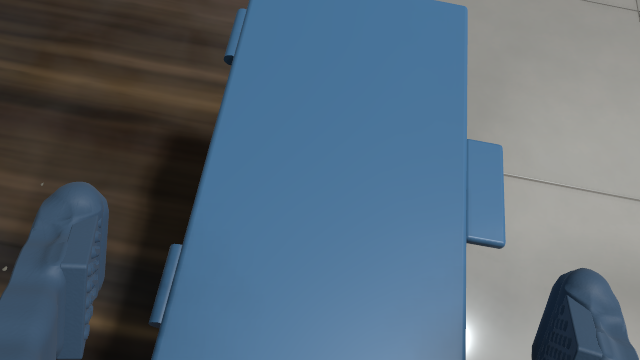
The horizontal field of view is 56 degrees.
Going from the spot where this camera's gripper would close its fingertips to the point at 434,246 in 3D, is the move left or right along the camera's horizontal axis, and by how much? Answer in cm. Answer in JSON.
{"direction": "right", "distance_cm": 3.4}

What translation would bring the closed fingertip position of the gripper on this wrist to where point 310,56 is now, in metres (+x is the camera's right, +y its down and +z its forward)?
(-0.006, -0.072, 0.047)

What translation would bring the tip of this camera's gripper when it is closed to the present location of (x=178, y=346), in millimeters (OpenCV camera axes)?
(-41, 18, -11)

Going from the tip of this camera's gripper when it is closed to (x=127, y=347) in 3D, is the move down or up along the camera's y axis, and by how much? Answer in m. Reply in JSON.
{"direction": "down", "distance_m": 0.054}

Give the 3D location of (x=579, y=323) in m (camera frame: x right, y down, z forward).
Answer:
(0.063, 0.035, 0.147)

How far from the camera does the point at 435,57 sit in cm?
22.9

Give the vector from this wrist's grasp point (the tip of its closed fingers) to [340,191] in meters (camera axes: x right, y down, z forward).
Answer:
(0.004, -0.023, 0.020)

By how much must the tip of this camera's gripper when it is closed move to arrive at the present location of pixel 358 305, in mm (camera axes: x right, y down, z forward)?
(9, 9, 1)

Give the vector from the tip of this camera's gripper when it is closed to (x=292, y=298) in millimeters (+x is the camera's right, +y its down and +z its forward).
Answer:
(-10, 7, 0)

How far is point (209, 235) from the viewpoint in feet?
0.59

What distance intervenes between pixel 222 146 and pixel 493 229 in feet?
0.30

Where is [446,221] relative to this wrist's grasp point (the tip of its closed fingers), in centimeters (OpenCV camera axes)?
(3.8, -1.4, 1.9)

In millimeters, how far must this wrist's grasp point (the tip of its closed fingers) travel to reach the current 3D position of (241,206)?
35

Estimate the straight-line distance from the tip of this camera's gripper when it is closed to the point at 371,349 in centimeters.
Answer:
2.4

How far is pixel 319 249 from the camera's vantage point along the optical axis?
18.3cm

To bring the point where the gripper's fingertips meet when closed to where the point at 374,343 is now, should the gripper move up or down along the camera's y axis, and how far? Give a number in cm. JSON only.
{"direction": "down", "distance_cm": 1.9}

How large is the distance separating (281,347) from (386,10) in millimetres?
139

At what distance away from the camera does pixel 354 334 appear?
17.1 centimetres

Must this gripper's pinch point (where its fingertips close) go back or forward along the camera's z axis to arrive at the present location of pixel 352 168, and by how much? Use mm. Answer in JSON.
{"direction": "forward", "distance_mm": 25}

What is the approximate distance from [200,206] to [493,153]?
4.01 inches
